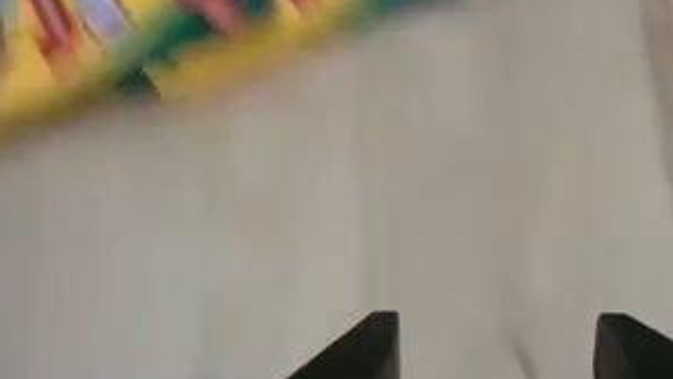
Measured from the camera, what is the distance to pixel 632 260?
0.714ft

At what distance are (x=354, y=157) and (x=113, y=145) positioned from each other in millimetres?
72

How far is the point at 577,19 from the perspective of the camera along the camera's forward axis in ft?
0.821

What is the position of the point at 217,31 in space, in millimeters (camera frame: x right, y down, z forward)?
(-35, -47, 229)

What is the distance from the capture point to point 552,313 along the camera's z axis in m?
0.212

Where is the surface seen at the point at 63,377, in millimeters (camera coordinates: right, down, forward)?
(-72, 51, 207)

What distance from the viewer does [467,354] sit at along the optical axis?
20.8 centimetres

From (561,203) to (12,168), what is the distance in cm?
16.5

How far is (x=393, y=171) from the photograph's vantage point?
229 millimetres

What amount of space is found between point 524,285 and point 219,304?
0.290 ft

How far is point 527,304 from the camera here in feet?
0.699

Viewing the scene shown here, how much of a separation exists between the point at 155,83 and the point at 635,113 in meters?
0.152

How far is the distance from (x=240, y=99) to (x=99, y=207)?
0.173 feet

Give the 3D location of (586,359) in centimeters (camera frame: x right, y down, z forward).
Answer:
(7.2, 4.9, 20.7)

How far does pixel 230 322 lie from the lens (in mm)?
212

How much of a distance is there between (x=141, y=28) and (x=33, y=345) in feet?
0.311

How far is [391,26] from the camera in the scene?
24.9cm

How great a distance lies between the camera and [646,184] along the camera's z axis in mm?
227
